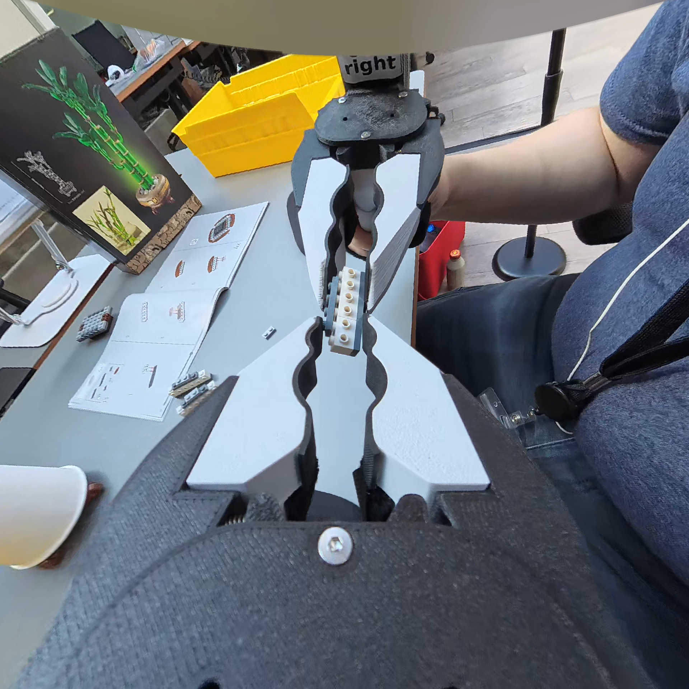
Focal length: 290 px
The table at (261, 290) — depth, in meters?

The table at (261, 290) lies at roughly 0.387 m from the camera.

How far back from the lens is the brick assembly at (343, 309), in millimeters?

The brick assembly at (343, 309) is at a depth of 145 mm.

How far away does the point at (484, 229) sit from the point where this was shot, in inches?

The estimated depth of the point at (484, 229) from the camera is 51.2 in.

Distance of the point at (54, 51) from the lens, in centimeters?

The camera is separated from the point at (54, 51) by 37.7 cm.

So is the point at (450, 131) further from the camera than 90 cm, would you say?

Yes.

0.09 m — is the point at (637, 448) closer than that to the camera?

No.

